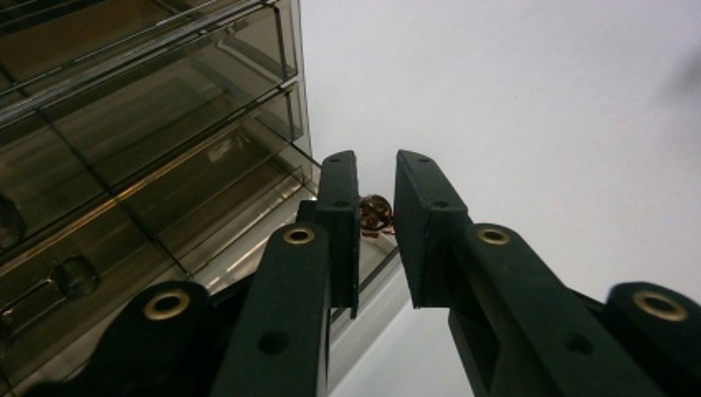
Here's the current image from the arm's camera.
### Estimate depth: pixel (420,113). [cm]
24.0 centimetres

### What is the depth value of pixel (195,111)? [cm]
11.8 centimetres

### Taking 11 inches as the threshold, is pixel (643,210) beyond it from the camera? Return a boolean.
False

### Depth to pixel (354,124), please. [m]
0.232 metres

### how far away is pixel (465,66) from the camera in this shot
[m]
0.271 metres

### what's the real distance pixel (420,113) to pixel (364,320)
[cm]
14.3 centimetres

